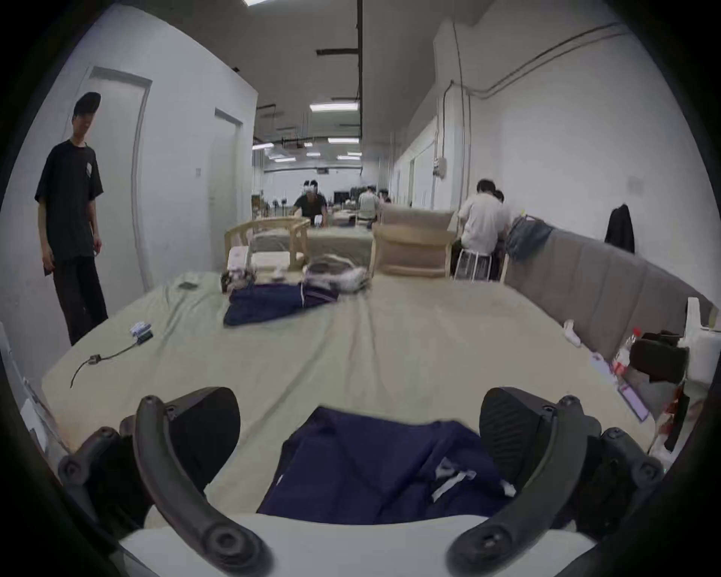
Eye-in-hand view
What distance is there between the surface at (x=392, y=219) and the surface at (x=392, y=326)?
73.6 centimetres.
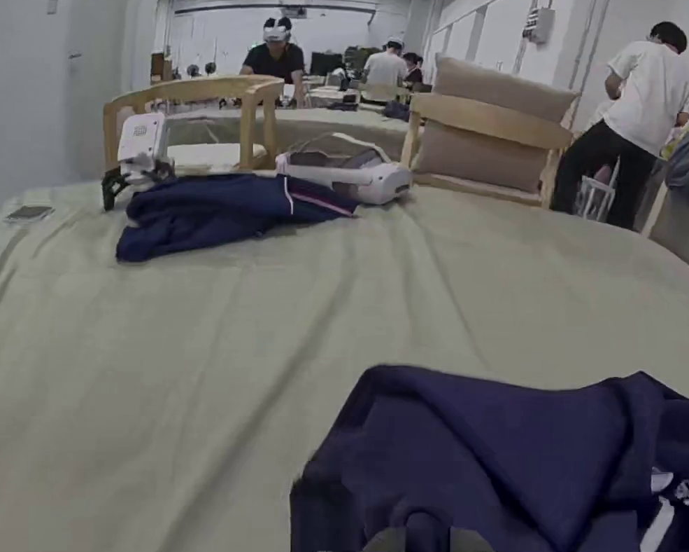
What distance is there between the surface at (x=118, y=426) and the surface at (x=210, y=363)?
10.2 centimetres.
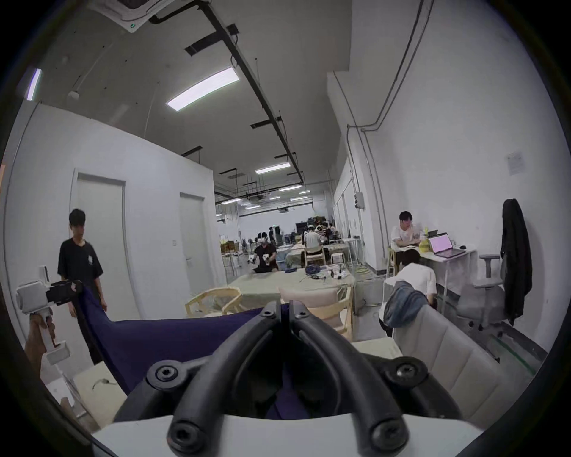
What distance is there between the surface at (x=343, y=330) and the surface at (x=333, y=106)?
540.3 centimetres.
